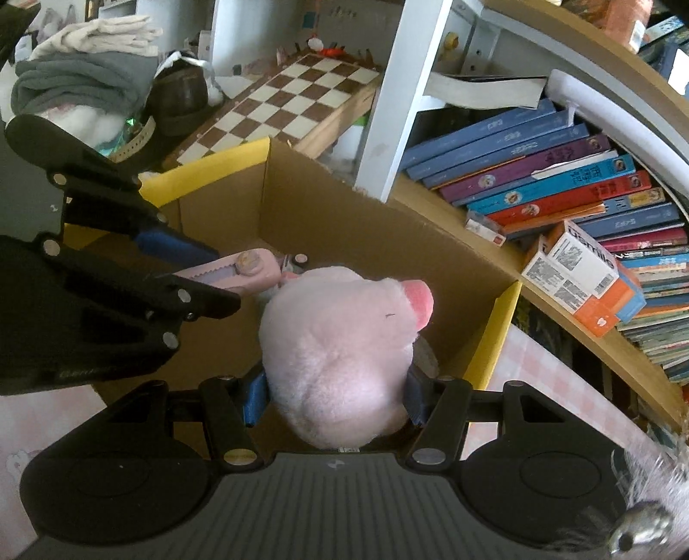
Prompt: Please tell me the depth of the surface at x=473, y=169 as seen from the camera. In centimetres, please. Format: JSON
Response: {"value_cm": 35.4}

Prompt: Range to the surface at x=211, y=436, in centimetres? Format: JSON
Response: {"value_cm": 6.3}

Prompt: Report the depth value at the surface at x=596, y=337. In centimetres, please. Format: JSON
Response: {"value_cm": 29.4}

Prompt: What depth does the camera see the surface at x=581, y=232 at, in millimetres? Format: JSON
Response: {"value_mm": 283}

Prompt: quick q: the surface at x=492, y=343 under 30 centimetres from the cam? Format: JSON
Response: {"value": true}

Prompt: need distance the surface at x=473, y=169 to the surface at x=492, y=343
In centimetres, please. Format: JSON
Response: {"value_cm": 28.0}

